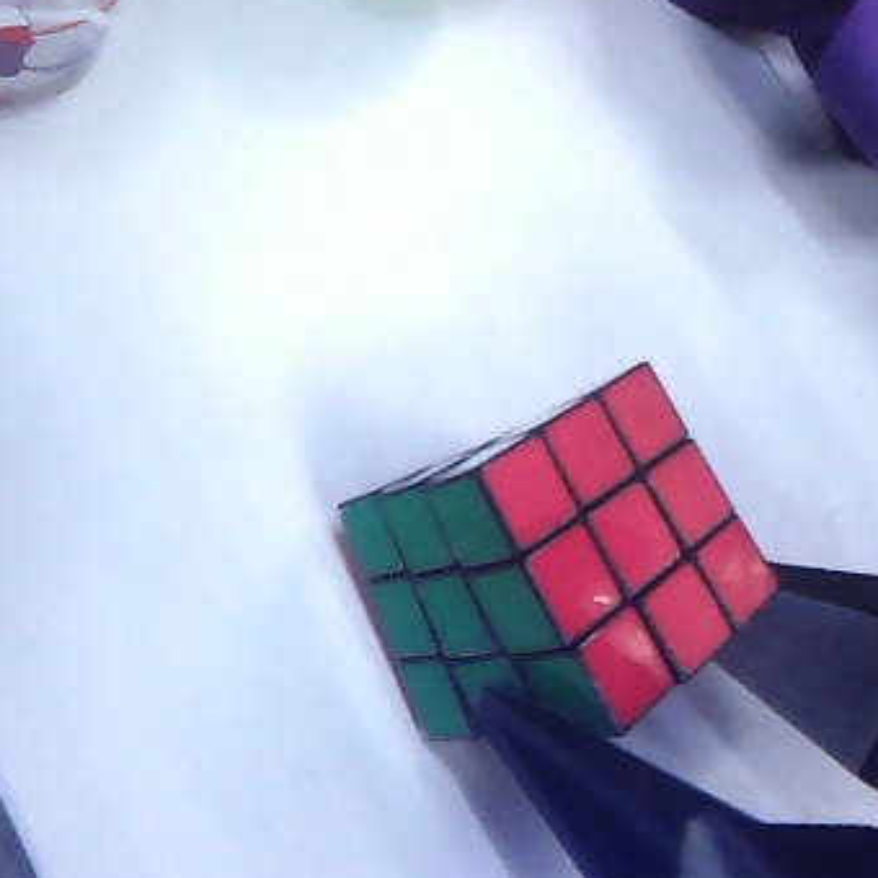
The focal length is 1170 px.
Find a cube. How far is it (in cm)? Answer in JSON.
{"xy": [569, 564], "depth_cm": 22.6}
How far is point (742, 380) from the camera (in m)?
0.348
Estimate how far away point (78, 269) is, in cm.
28.1
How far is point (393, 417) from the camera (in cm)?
29.8
